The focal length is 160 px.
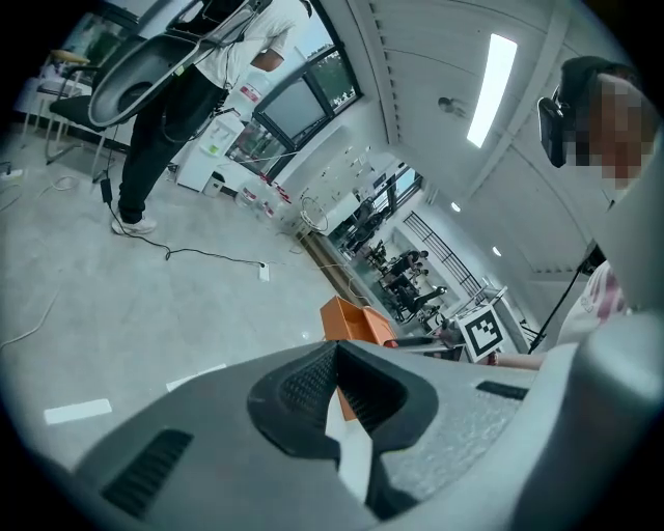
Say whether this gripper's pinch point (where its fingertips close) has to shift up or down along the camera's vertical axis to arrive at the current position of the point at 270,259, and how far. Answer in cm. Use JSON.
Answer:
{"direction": "up", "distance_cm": 11.3}

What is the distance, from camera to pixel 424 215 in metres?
6.272

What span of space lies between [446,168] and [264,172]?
3275 millimetres

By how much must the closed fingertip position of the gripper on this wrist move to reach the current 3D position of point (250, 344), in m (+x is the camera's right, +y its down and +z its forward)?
(-0.496, 0.419, 0.696)

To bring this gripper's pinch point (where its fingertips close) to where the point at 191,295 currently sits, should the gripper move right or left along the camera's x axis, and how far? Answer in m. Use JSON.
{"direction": "left", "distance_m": 0.815}

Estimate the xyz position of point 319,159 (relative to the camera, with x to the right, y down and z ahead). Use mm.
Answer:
(-209, -1577, 2060)

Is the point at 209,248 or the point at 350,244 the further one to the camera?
the point at 350,244

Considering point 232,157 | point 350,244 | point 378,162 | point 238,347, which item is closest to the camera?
point 238,347

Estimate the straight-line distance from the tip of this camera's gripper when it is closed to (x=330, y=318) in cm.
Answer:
22.8

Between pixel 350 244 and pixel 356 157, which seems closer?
pixel 356 157

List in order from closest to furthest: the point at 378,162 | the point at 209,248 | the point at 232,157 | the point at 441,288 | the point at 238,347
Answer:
the point at 238,347 < the point at 209,248 < the point at 232,157 < the point at 441,288 < the point at 378,162

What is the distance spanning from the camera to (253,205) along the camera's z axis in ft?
6.717

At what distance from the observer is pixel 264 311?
42.37 inches

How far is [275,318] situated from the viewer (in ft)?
3.644

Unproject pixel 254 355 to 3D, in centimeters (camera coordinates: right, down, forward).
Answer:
(-45.3, 52.2, 77.9)

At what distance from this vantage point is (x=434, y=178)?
2532mm

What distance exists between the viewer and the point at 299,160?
7.239 feet

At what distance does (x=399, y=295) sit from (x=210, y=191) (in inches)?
140.58

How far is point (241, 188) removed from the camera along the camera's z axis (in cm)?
184.2

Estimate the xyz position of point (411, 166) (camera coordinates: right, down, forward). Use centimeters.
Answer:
(161.7, -205.0, 273.2)

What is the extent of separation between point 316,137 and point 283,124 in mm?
578

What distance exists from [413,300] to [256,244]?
9.602ft

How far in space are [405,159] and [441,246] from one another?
4624 mm

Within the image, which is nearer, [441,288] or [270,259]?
[270,259]

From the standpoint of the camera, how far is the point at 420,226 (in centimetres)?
629.4

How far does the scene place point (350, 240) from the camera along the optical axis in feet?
14.914

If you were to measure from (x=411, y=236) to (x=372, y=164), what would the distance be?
4.248 meters
